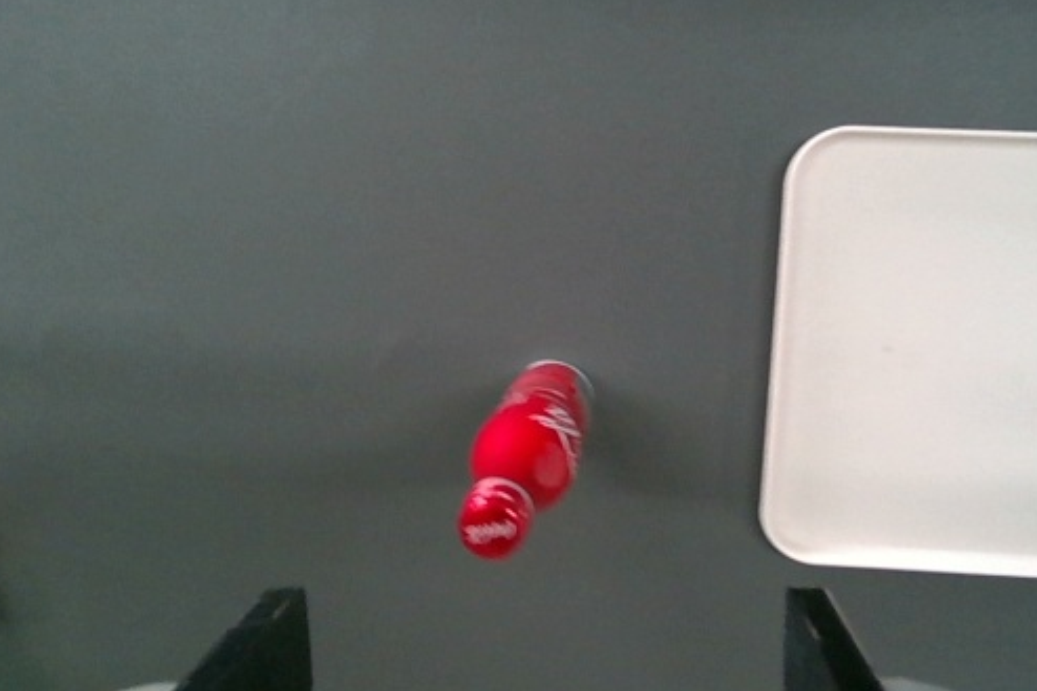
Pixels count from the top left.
What's the grasp width for the red cap at x=492, y=521 in cm? Answer: A grasp on the red cap at x=492, y=521 requires a jaw opening of about 3 centimeters.
Could you estimate how far the red cap at x=492, y=521 is from the camera in cm? Answer: The estimated depth of the red cap at x=492, y=521 from the camera is 31 centimeters.
From the camera, how far is the bottle at x=530, y=440 in cm? Answer: From the lens, the bottle at x=530, y=440 is about 35 centimeters away.
Distance from the bottle at x=530, y=440 to the red cap at x=492, y=521 in cm? Answer: The distance of the red cap at x=492, y=521 from the bottle at x=530, y=440 is about 5 centimeters.
